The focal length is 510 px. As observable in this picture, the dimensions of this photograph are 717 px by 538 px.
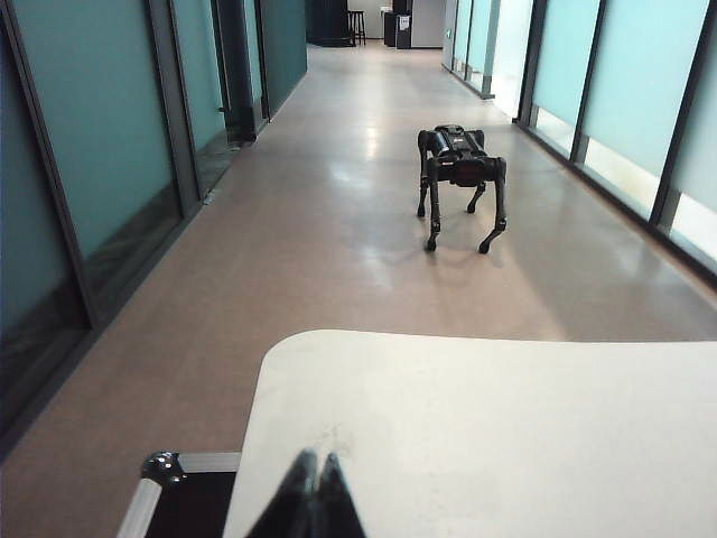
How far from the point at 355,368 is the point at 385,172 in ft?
10.389

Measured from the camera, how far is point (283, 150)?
12.928 ft

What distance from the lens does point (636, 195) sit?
273.3 centimetres

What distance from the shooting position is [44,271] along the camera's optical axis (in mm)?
1505

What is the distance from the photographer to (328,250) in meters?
2.356

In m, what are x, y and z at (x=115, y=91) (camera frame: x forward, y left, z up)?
(1.949, 0.960, 0.683)

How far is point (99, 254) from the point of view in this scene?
1834 millimetres

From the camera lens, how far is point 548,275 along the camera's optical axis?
7.015 feet

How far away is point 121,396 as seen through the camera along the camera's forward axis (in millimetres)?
1476

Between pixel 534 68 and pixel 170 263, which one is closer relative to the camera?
pixel 170 263

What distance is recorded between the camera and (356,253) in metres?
2.319

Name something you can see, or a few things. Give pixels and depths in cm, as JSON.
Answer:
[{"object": "white table", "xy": [504, 426], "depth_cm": 33.4}]

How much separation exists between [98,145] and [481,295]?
1.515 m

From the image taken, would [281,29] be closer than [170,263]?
No

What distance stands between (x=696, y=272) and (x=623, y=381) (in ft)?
6.943

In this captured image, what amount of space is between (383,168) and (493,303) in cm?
181.7

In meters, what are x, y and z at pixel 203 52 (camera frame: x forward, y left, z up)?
(3.083, 0.992, 1.317)

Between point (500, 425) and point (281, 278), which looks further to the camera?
point (281, 278)
